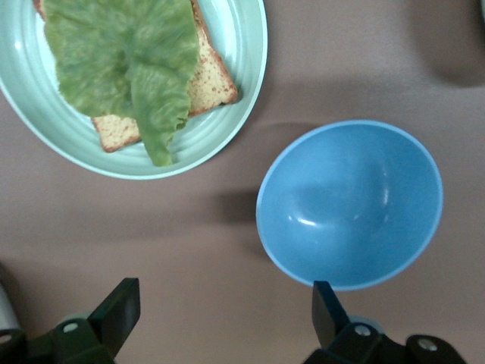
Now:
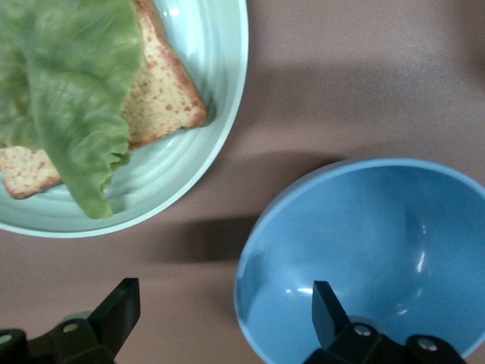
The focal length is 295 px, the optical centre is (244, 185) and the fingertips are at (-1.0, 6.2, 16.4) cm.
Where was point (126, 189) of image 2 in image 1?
[178, 148]
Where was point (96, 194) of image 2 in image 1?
[163, 147]
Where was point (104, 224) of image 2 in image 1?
[165, 170]
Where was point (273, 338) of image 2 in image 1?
[284, 253]
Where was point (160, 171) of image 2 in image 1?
[203, 135]
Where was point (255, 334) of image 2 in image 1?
[271, 249]
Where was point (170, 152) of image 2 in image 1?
[209, 122]
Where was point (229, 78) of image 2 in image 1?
[253, 69]
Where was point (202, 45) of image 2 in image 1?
[235, 48]
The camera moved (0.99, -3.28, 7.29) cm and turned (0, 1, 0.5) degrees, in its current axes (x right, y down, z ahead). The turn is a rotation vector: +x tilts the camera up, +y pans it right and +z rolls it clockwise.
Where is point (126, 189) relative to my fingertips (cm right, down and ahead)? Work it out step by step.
Same point in image 1: (178, 148)
Lens distortion: small
Corrected for the turn = (178, 148) rotated by (0, -1, -0.5) degrees = (172, 148)
Parallax in x = 172 − 126 = 46 px
Pixels from centre = 172 − 244 = -72 px
Depth = (focal length × move right − pixels from centre × move ahead) ÷ parallax = (295 × 0.99 − (-72) × 7.29) ÷ 46 = (292.05 − (-524.88)) ÷ 46 = 816.93 ÷ 46 = 17.8 cm
Right of the camera = (x − centre x) × depth ÷ focal length = (126 − 244) × 17.8 ÷ 295 = -7.1 cm
Down from the camera = (y − centre y) × depth ÷ focal length = (189 − 185) × 17.8 ÷ 295 = 0.2 cm
From the fingertips = (right, down, depth) − fingertips = (-7.1, 0.2, 17.8) − (-1.0, 6.2, 16.4) = (-6.1, -6.0, 1.4) cm
Between the fingers? no
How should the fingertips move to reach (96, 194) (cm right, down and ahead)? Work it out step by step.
Same point in image 1: (163, 147)
Lens distortion: small
Corrected for the turn = (163, 147) rotated by (0, -1, -0.5) degrees = (157, 148)
Parallax in x = 157 − 96 = 61 px
Pixels from centre = 157 − 244 = -87 px
Depth = (focal length × move right − pixels from centre × move ahead) ÷ parallax = (295 × 0.99 − (-87) × 7.29) ÷ 61 = (292.05 − (-634.23)) ÷ 61 = 926.28 ÷ 61 = 15.2 cm
Right of the camera = (x − centre x) × depth ÷ focal length = (96 − 244) × 15.2 ÷ 295 = -7.6 cm
Down from the camera = (y − centre y) × depth ÷ focal length = (194 − 185) × 15.2 ÷ 295 = 0.5 cm
From the fingertips = (right, down, depth) − fingertips = (-7.6, 0.5, 15.2) − (-1.0, 6.2, 16.4) = (-6.6, -5.7, -1.2) cm
Between the fingers? no
